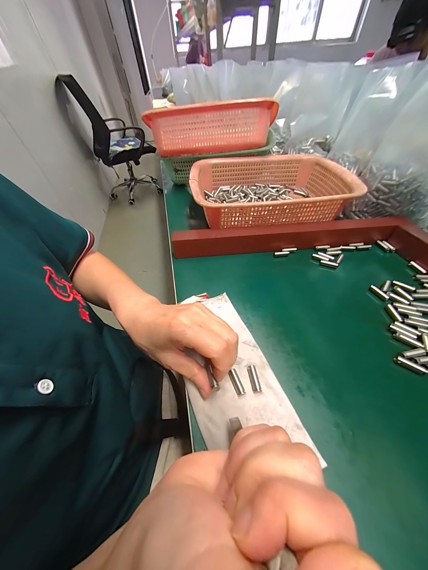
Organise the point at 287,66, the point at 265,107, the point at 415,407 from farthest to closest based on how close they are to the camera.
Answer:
1. the point at 287,66
2. the point at 415,407
3. the point at 265,107

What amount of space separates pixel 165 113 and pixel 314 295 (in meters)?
0.534

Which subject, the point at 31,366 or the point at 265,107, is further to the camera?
the point at 265,107

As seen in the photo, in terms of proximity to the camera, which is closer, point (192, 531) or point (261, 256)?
point (192, 531)

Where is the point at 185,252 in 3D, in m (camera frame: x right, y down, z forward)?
(-0.047, -0.054, 0.317)

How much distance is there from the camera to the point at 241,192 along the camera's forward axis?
0.409 metres

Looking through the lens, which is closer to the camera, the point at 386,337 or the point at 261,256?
the point at 261,256

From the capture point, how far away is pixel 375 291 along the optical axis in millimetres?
259

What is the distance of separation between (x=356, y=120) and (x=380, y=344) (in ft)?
1.611

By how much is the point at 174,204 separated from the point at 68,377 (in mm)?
478

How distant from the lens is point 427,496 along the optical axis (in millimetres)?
357

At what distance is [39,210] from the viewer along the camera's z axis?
0.220m

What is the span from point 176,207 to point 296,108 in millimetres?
411

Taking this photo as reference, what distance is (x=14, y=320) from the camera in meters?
0.132

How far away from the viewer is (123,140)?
6.865ft

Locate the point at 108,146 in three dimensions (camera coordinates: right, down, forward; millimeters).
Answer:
(-985, -1290, 1770)

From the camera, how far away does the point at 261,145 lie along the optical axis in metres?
0.421

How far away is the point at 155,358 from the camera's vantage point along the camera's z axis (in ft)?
0.595

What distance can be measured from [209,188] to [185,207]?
10.0 cm

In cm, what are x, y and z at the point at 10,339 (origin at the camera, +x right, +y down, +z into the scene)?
(-13.6, 3.6, 12.6)

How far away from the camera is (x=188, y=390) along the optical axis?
7.32 inches

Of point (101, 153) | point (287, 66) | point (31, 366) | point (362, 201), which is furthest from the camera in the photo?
point (101, 153)

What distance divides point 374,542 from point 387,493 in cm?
8.3
